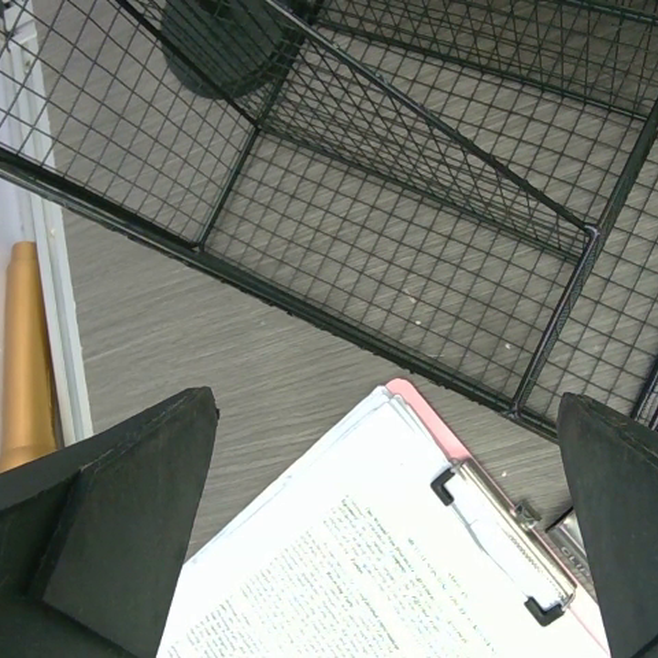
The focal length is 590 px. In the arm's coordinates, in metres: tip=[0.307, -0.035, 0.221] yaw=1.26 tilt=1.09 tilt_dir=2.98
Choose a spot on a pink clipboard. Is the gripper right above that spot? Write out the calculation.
Pink clipboard: at (457, 451)
Spot straight below the gripper: (483, 427)
Offset right in the picture ≈ -0.015 m
Offset up in the picture ≈ -0.013 m
Picture right, in the arm's axes = (cos(yaw), sin(yaw)) = (cos(1.26), sin(1.26)) = (0.306, 0.952)
Picture up, in the arm's axes = (-sin(yaw), cos(yaw)) = (-0.952, 0.306)
Move = offset right × picture right + offset up × picture up = -0.015 × (0.306, 0.952) + (-0.013) × (-0.952, 0.306) = (0.008, -0.018) m
Target = tip + move = (0.307, -0.035) + (0.008, -0.018) = (0.315, -0.053) m
Length of the move = √(0.008² + (-0.018)²) = 0.01970 m
Lined up (within 0.02 m)? 0.01970 < 0.02, so yes
